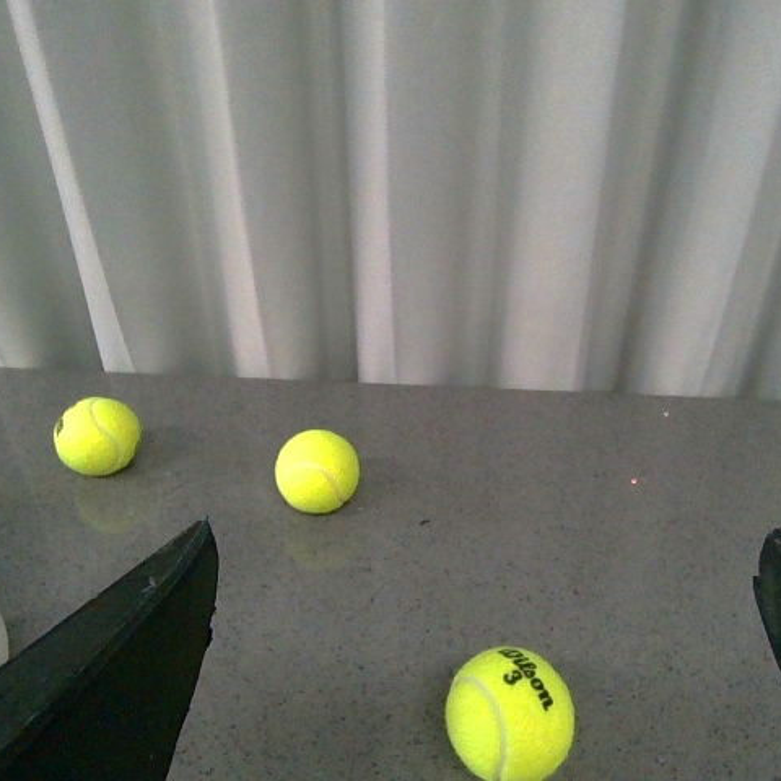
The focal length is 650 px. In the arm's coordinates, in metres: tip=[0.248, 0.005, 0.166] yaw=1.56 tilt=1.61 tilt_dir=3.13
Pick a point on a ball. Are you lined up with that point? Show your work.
Ball: pixel (508, 706)
Spot straight below the gripper: below the image
Error right in the image ≈ 0.031 m
Error up in the image ≈ 0.130 m
Image right, in the arm's axes = (cos(yaw), sin(yaw)) = (cos(1.56), sin(1.56)) = (0.011, 1.000)
Image up, in the arm's axes = (-sin(yaw), cos(yaw)) = (-1.000, 0.011)
Move = error right × image right + error up × image up = 0.031 × (0.011, 1.000) + 0.130 × (-1.000, 0.011) = (-0.130, 0.032) m
Target = tip + move = (0.248, 0.005) + (-0.130, 0.032) = (0.118, 0.037) m
Length of the move = √((-0.130)² + 0.032²) = 0.134 m
Lined up (within 0.02 m)? 0.134 ≥ 0.02, so no
